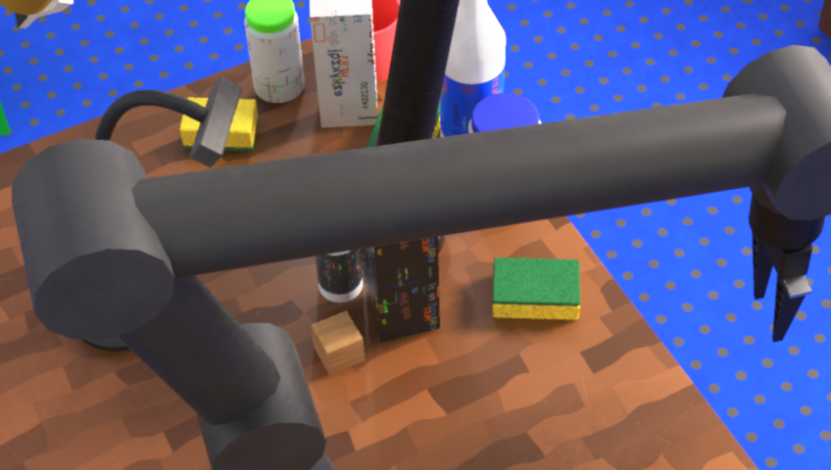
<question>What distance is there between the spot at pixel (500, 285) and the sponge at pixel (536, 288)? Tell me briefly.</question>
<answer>Somewhere around 0.04 m.</answer>
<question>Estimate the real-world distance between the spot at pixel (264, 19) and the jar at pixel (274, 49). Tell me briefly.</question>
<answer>About 0.04 m.</answer>
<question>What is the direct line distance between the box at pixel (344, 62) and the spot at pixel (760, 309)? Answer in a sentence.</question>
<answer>My estimate is 1.23 m.</answer>
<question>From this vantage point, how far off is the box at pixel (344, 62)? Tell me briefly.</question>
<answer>Close to 1.89 m.</answer>
